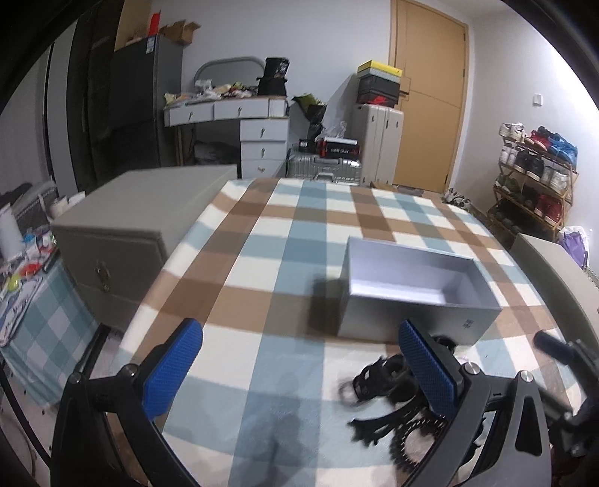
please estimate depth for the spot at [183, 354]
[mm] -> 83 mm.
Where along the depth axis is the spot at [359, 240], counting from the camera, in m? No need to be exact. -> 0.26 m.
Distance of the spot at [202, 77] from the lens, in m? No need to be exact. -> 1.42 m.
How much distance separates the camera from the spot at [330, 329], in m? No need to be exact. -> 0.23 m.
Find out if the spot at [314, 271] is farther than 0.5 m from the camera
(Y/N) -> N.
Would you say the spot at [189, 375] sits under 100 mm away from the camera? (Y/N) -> N.
